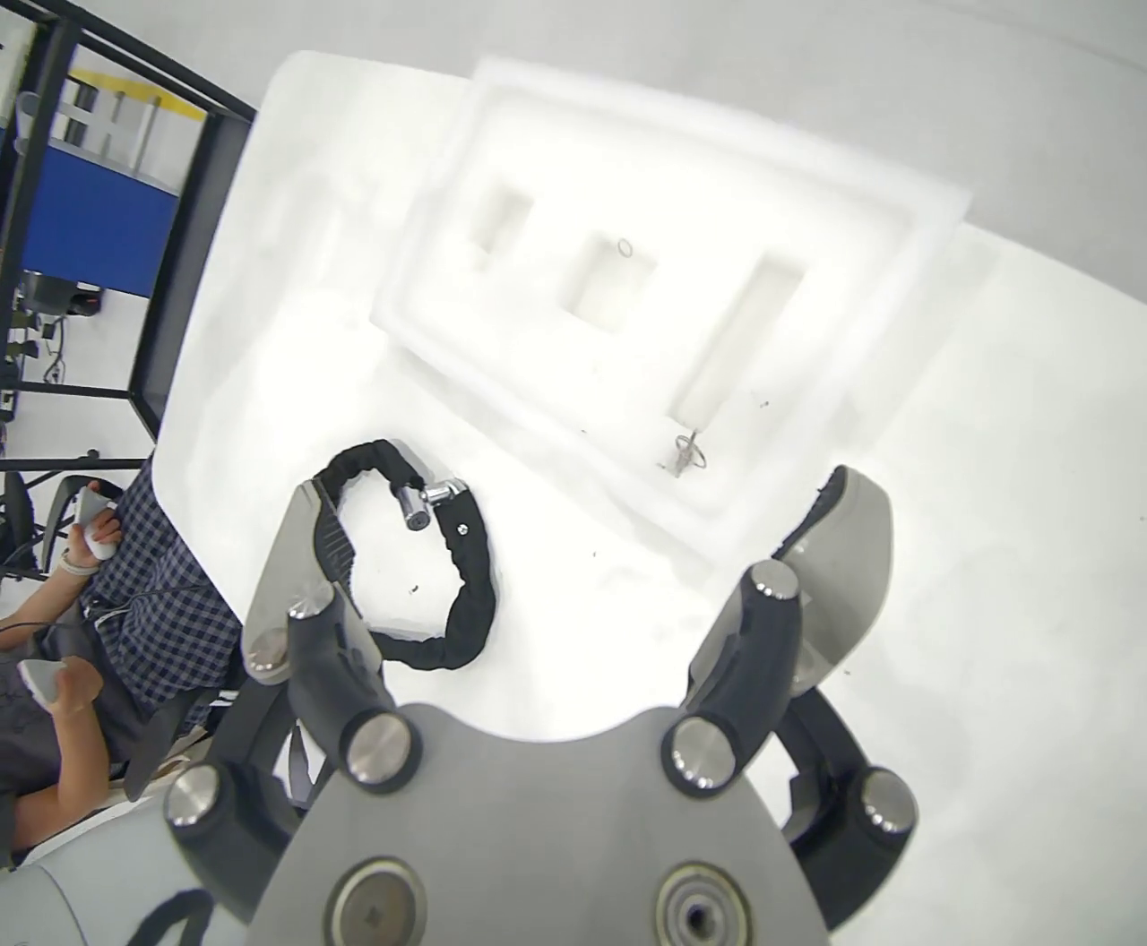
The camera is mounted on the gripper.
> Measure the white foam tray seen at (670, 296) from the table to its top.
1.6 inches
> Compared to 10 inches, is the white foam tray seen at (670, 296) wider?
Nope
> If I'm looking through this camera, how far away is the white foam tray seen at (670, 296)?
9.4 inches
